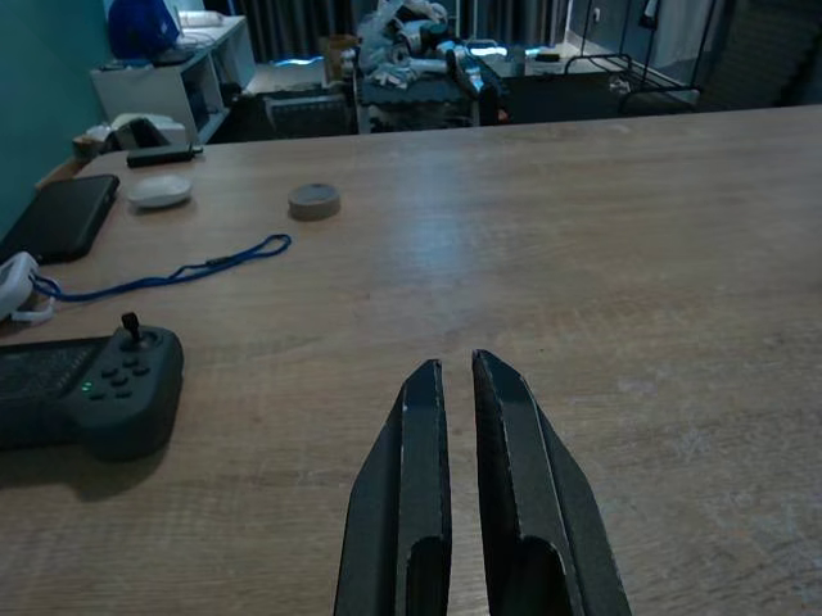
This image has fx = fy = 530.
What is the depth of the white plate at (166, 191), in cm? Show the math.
Actual size ≈ 5.9 cm
Edges: (130, 191), (190, 191)
Size in the image = 190 - 130 = 60 px
Distance from the camera = focal length * actual size / size in the image = 530 * 5.9 / 60 = 52.1 cm
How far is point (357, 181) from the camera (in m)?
0.57
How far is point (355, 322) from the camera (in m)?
0.37
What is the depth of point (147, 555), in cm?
23.3
